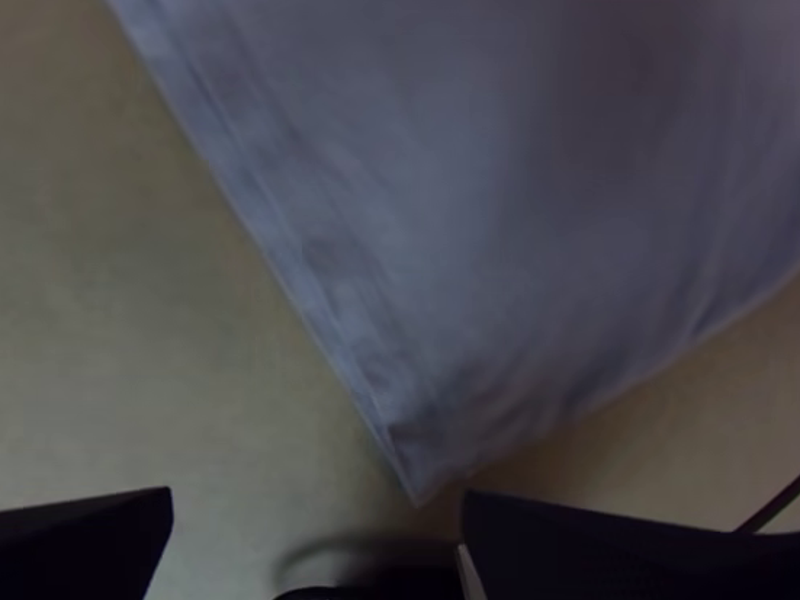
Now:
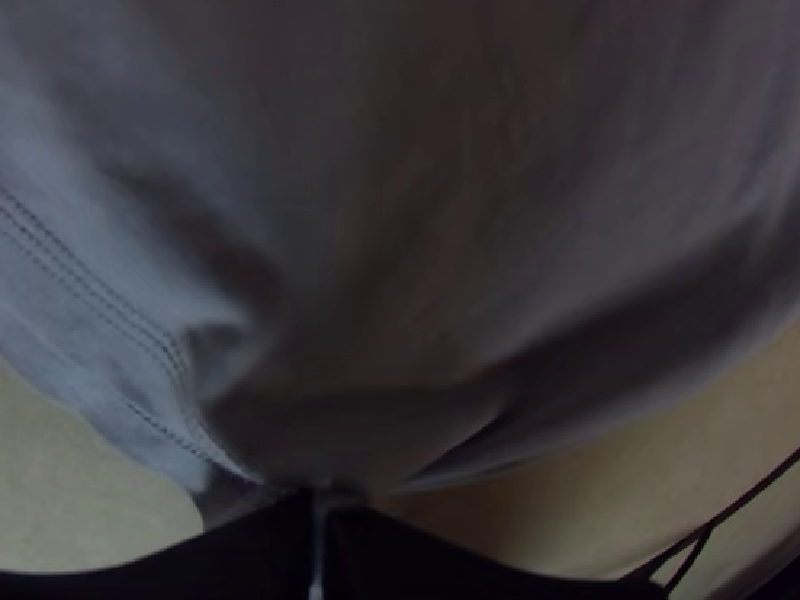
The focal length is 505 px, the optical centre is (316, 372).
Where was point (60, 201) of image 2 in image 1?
[348, 180]
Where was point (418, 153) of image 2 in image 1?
[514, 196]
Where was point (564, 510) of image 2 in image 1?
[592, 479]
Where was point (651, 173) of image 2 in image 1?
[628, 222]
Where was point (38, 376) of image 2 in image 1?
[291, 278]
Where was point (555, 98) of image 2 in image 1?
[577, 178]
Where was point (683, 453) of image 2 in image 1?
[680, 448]
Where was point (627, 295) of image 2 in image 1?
[622, 295]
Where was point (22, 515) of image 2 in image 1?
[209, 399]
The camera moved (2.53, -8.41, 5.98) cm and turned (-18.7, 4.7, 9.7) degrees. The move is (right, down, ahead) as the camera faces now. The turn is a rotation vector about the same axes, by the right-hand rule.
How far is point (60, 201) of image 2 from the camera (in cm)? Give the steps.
In image 1: (348, 180)
Lens distortion: too large to triangulate
Depth by eye: about 7.1 cm
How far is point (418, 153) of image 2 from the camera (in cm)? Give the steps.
In image 1: (514, 196)
Lens distortion: too large to triangulate
Depth by eye: about 7.3 cm
